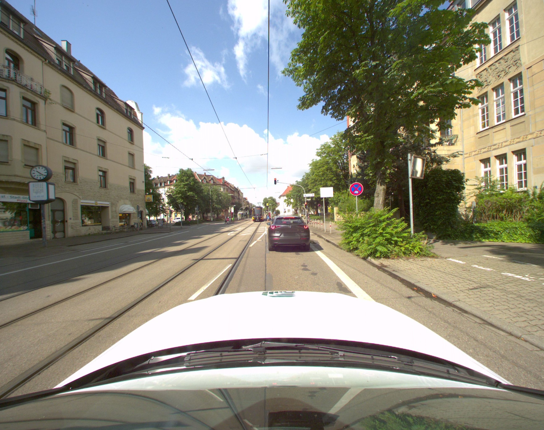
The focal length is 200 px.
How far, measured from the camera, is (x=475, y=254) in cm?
611

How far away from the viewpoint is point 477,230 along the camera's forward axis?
8.70 meters

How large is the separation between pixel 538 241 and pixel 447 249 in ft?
13.0

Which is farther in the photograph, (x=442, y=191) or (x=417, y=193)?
(x=417, y=193)

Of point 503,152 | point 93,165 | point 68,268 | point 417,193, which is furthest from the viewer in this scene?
point 93,165

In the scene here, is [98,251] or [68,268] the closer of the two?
[68,268]

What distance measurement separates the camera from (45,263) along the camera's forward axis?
8.44 m

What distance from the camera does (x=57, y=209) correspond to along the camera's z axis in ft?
58.8

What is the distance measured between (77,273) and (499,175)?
23.9m

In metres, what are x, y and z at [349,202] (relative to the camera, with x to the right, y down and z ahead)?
(7.16, -1.03, 19.66)

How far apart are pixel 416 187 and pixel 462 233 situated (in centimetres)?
266

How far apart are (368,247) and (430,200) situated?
4.86 metres

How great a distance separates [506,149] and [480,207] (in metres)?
3.95

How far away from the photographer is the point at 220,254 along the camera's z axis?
26.6 feet

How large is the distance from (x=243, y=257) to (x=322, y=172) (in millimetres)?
31734

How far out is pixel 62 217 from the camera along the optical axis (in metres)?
18.5

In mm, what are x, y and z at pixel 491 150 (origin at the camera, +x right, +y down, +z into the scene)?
(13107, -3825, 12361)

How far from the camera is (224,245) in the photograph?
10.5 meters

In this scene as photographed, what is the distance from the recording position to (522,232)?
808cm

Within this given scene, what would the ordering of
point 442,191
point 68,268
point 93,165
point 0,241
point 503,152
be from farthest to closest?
point 93,165
point 0,241
point 503,152
point 442,191
point 68,268

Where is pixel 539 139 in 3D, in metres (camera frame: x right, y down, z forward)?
(13.24, -3.68, 10.24)

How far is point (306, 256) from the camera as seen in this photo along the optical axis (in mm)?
7546

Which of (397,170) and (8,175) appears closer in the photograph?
(397,170)
